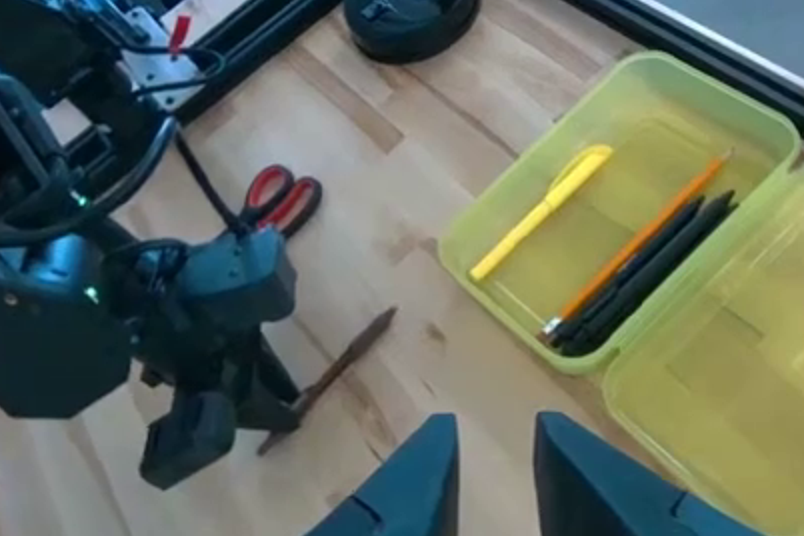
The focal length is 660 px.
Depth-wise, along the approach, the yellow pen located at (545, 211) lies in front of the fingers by 37 cm.
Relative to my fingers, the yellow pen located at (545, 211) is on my right.
